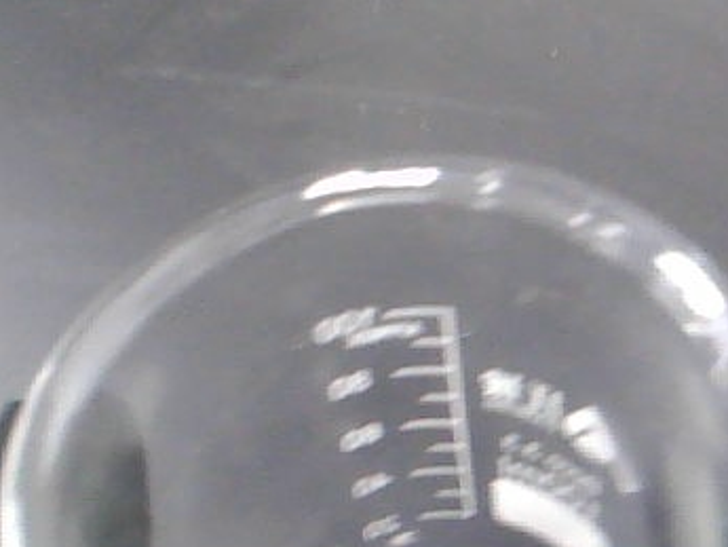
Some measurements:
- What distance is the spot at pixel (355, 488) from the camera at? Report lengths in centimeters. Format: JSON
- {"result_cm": 12.9}
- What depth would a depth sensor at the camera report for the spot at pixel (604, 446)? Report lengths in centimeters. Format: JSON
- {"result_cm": 11.4}
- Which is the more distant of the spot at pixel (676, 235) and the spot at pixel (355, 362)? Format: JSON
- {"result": "spot at pixel (676, 235)"}
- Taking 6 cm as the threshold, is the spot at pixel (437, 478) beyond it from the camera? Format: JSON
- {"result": true}
